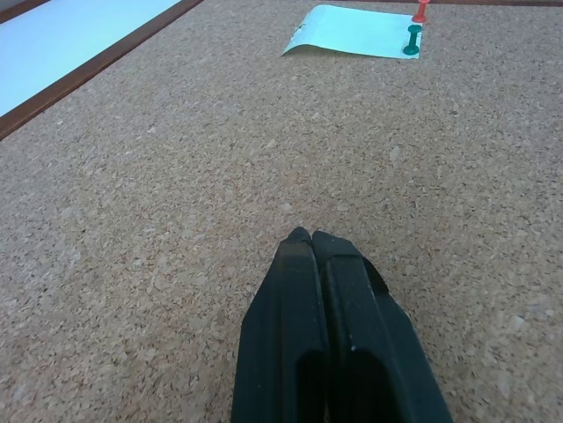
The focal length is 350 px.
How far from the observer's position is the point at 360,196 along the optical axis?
119 mm

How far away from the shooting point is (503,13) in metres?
0.190

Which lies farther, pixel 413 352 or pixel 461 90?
pixel 461 90

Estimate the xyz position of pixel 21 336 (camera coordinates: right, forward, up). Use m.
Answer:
(-0.078, 0.102, -0.037)

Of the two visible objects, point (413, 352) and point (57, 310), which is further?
point (57, 310)

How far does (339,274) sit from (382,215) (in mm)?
47

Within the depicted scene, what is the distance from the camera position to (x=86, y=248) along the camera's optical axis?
0.121 meters

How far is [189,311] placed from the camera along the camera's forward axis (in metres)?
0.100

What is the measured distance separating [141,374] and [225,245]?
4.4cm

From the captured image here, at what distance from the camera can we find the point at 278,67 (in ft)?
0.608

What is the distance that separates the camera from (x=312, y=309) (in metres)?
0.064

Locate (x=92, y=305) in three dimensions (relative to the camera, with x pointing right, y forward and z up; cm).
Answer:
(-5.8, 10.6, -2.8)

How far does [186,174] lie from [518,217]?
0.384ft

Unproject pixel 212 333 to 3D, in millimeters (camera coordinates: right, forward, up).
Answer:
(-19, 95, -33)

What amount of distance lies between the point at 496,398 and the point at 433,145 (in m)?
0.087

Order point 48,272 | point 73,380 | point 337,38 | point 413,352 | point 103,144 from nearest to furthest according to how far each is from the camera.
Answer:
point 413,352
point 73,380
point 48,272
point 103,144
point 337,38

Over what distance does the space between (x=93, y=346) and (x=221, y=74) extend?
0.147m

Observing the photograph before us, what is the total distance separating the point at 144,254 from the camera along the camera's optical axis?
116 millimetres

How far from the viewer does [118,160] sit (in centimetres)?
15.1

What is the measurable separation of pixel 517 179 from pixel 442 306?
57 millimetres

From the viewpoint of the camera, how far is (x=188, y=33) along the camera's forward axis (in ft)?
0.764

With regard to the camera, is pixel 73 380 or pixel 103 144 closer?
pixel 73 380

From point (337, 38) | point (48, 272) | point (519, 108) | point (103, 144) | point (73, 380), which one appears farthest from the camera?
point (337, 38)
